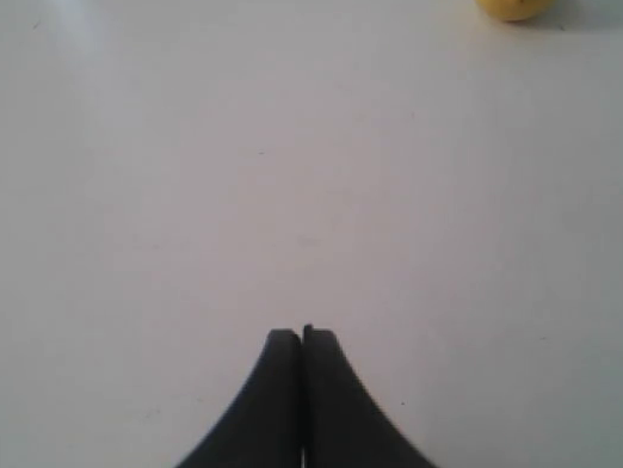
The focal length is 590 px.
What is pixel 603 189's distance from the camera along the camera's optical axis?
0.281 metres

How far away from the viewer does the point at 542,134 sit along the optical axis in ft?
1.011

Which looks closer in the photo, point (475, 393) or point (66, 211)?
point (475, 393)

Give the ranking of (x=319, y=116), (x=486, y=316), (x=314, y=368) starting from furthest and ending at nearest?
(x=319, y=116) → (x=486, y=316) → (x=314, y=368)

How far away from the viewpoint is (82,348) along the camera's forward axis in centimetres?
24.7

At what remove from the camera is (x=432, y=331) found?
239mm

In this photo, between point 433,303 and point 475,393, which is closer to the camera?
point 475,393

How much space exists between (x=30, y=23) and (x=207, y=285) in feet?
0.968

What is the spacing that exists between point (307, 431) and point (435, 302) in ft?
0.532

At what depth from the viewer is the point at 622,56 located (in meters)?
0.345

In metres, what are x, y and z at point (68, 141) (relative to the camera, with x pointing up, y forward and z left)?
(0.054, 0.336, 0.141)

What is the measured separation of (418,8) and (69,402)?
1.049ft

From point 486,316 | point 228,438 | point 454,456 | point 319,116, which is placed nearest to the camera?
point 228,438

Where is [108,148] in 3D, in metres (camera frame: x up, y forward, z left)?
(0.048, 0.329, 0.115)

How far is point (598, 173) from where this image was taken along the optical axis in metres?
0.288

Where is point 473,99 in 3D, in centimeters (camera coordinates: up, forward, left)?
(7.5, 33.1, -9.0)

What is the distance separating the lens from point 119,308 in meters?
0.258

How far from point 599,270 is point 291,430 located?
8.23 inches

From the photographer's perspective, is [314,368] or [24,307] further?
[24,307]

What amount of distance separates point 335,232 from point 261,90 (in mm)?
123

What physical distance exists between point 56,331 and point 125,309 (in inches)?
1.18

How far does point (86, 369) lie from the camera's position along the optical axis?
0.240 metres

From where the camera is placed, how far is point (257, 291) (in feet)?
0.845
